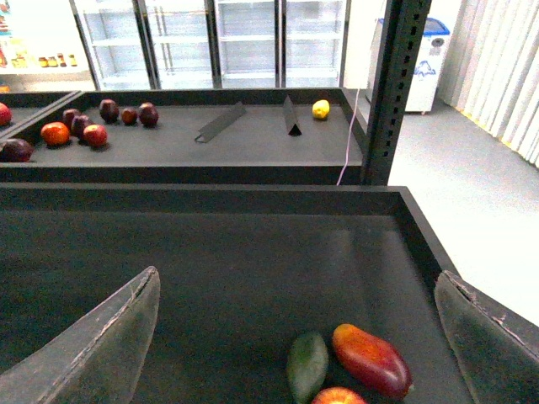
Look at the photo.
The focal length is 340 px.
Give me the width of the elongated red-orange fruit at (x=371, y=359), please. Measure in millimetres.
The elongated red-orange fruit at (x=371, y=359): about 64 millimetres.
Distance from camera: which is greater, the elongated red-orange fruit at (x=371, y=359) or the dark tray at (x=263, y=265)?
My answer is the dark tray.
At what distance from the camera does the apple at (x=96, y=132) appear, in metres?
Around 1.169 metres.
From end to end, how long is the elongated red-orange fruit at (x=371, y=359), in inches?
It comes to about 4.6 inches.
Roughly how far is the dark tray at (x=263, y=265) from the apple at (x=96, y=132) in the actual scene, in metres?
The distance is about 0.853 metres.
